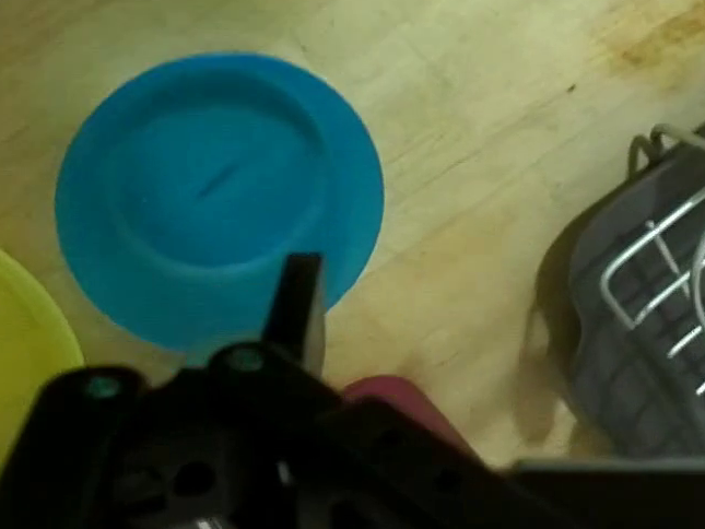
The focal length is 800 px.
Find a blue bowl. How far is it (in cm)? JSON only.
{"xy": [221, 178], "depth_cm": 33.6}
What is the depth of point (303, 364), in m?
0.12
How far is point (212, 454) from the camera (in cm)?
11.3
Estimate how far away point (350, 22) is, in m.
0.32
